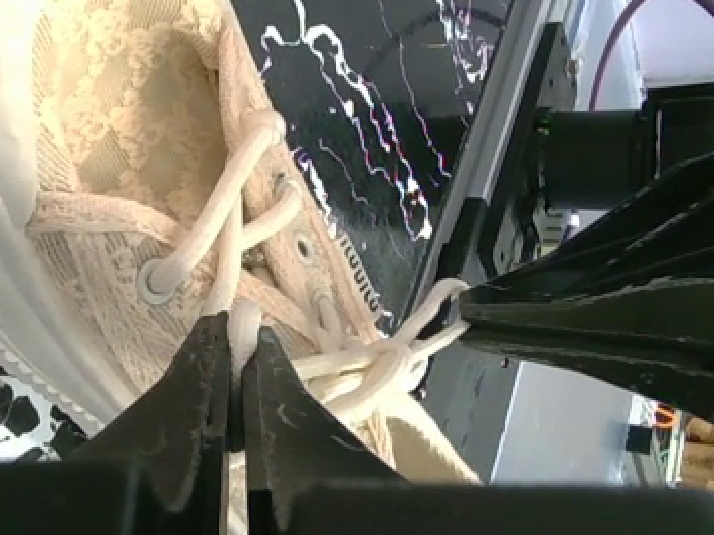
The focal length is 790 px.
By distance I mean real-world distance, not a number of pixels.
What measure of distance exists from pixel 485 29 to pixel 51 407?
346 mm

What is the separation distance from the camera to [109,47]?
15.5 cm

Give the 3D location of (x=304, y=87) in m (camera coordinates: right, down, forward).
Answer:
(-0.020, -0.068, 0.292)

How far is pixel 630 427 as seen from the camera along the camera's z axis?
2.872 feet

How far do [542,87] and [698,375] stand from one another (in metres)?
0.359

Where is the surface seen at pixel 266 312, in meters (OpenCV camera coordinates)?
(-0.020, 0.010, 0.171)

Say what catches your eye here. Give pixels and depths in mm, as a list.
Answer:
- shoe (109, 131): 162 mm

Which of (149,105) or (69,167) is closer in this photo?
(69,167)

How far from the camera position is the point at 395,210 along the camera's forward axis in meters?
0.367

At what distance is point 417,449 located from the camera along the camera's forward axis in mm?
204

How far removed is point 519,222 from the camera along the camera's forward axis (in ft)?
1.612

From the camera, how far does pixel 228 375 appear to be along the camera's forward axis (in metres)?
0.114

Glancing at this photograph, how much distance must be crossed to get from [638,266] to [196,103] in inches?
4.71

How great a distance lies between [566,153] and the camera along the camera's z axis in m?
0.493

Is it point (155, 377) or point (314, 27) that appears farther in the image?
point (314, 27)

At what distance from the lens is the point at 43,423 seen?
194 millimetres

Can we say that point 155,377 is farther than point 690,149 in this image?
No

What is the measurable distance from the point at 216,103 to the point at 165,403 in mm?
97
